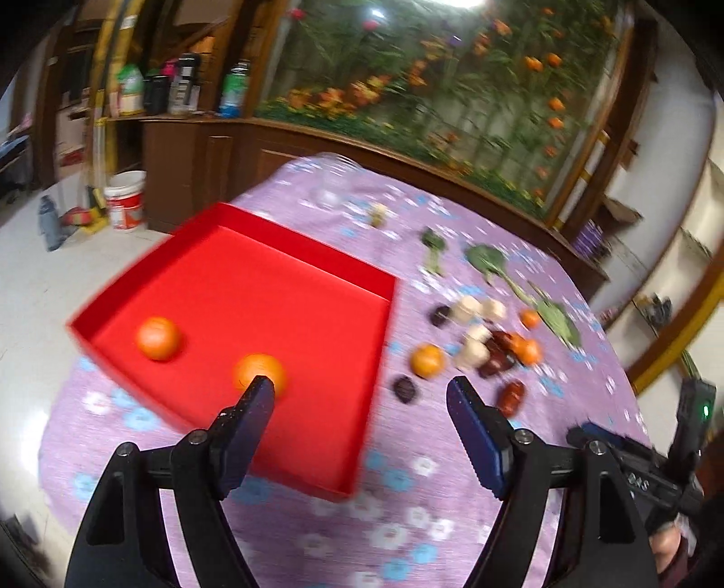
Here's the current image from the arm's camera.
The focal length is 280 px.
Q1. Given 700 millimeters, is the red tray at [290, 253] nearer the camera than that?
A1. Yes

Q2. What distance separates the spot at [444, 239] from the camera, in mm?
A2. 529 millimeters

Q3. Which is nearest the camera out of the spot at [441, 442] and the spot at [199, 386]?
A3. The spot at [199, 386]

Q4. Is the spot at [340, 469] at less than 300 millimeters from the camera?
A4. Yes

